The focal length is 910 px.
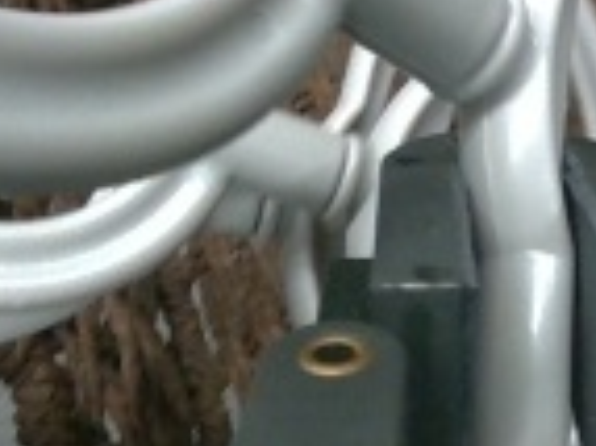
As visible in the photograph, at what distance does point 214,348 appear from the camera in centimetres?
22.9

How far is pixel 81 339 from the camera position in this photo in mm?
208

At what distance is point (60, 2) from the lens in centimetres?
26.7

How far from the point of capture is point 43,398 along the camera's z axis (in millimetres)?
189

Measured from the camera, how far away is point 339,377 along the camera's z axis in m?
0.070

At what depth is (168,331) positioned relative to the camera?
234 millimetres

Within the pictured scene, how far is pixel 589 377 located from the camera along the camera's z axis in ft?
0.273

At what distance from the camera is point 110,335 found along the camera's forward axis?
217 mm
